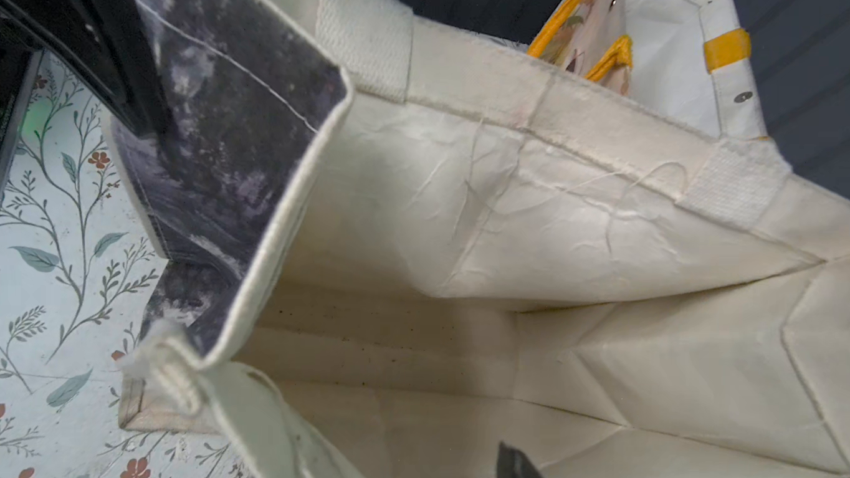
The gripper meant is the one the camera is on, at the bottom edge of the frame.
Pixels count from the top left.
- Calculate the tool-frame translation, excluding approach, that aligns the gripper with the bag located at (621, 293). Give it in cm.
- 11.7cm right and 4.0cm down.
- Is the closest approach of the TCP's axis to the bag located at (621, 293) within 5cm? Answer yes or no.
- No.
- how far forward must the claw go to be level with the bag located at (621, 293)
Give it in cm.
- 12.8cm.
